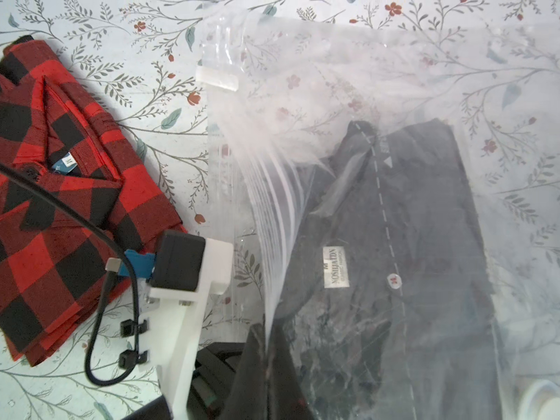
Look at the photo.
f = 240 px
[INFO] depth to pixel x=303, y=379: 0.185 m
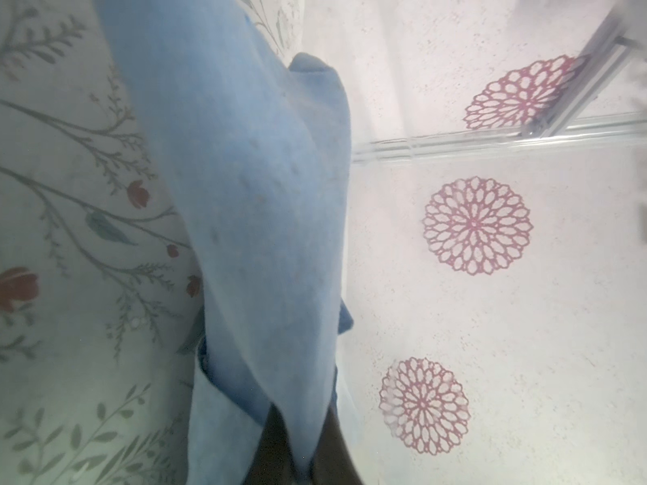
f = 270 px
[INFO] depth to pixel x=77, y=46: 0.087 m
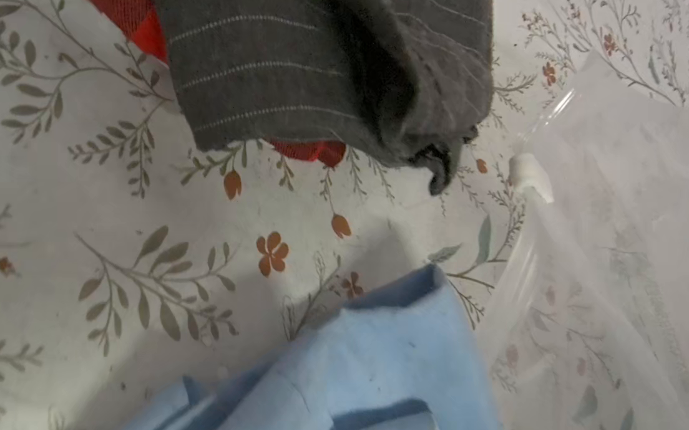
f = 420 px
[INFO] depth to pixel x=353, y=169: 0.194 m
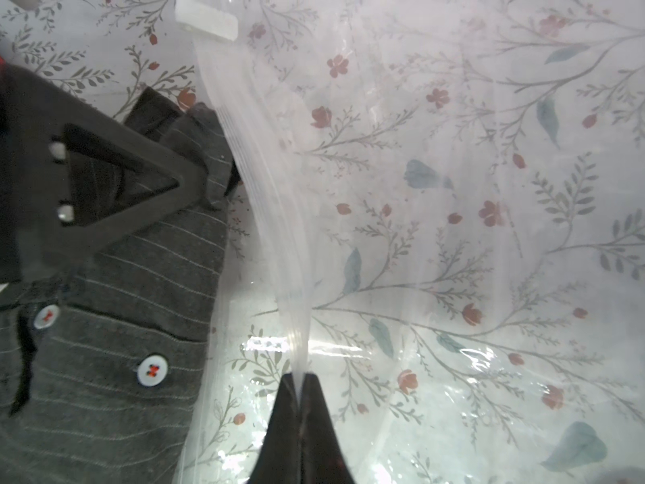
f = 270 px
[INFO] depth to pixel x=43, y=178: 0.081 m
